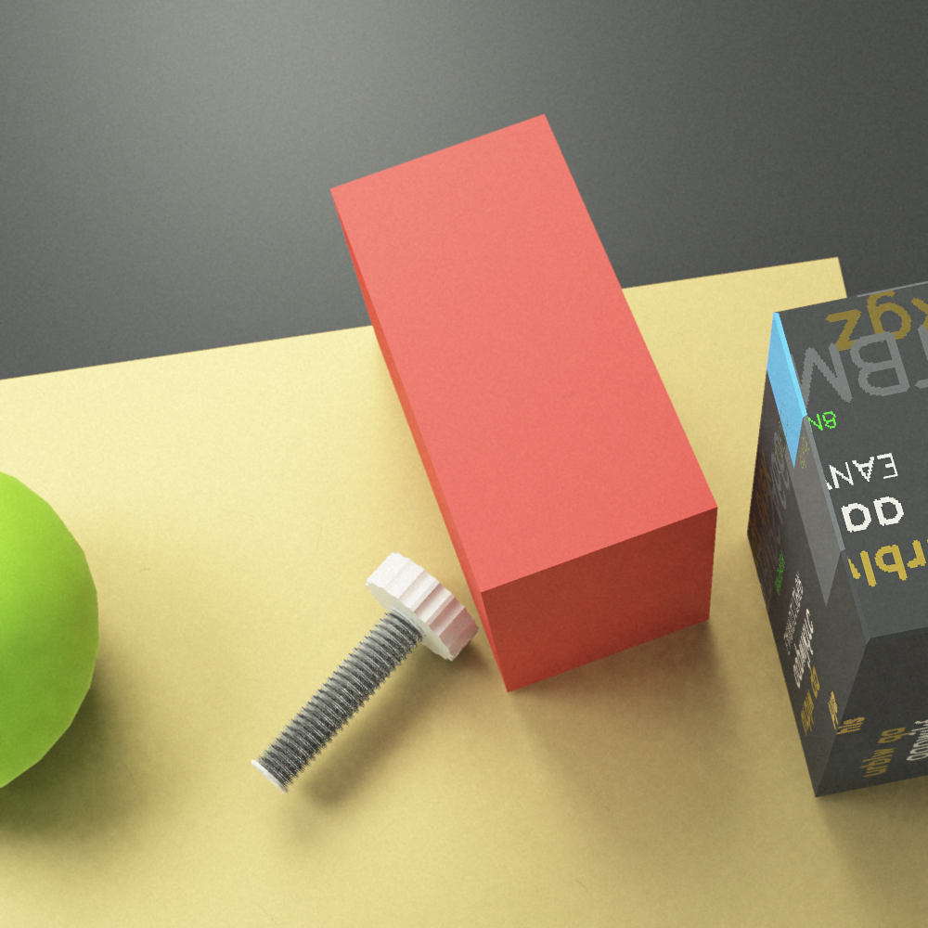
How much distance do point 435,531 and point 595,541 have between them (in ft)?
0.30

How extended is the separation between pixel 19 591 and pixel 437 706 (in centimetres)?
10.8

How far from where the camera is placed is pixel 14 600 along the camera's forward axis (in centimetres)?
40.5

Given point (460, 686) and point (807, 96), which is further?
point (807, 96)

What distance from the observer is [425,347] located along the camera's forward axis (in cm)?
40.9

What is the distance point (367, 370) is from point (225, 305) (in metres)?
0.05

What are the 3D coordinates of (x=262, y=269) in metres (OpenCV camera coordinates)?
(-0.056, -0.054, 0.509)

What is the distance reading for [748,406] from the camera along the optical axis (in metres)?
0.48

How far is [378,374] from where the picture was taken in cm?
49.1

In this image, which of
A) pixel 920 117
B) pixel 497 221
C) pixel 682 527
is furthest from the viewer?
pixel 920 117

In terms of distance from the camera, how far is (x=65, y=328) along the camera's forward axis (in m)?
0.51

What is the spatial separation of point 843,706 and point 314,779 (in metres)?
0.14

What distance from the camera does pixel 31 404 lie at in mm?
498

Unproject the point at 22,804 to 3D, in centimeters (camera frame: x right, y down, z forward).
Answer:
(-11.0, 8.5, 45.3)

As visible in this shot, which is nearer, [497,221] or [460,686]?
[497,221]

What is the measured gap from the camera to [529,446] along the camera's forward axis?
1.301 ft

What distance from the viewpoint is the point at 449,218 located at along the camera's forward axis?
16.60 inches
